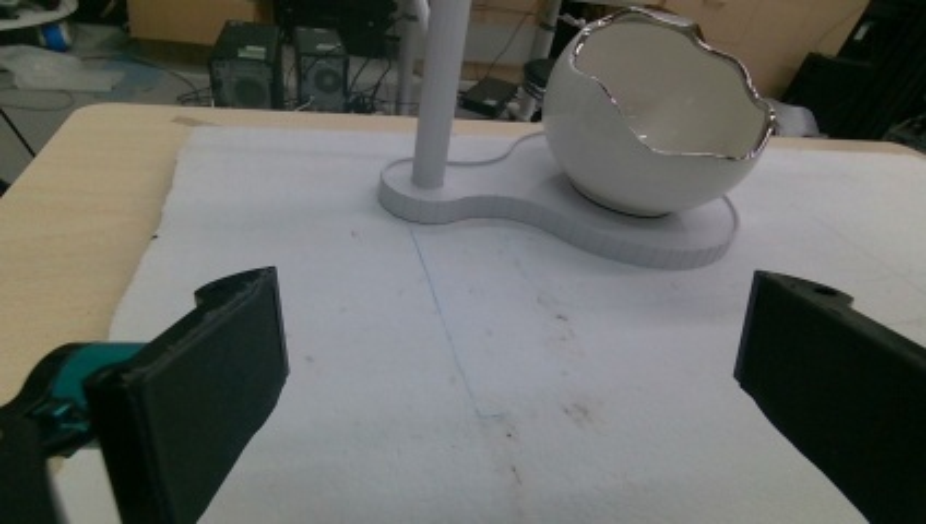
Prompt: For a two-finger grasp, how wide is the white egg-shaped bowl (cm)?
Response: 12.7 cm or so.

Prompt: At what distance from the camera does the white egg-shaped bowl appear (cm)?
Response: I'd say 33.6 cm.

